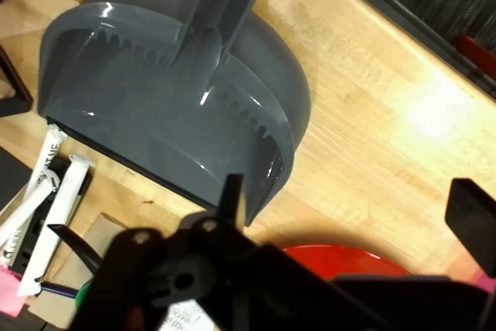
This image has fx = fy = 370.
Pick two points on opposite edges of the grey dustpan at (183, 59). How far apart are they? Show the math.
Actual span: about 17.3 cm
Opposite edges: (79, 6), (307, 122)
Span in pixels = sqrt((307 - 79)^2 + (122 - 6)^2) = 256 px
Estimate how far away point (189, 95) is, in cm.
33.0
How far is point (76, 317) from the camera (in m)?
0.079
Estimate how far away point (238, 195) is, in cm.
13.5
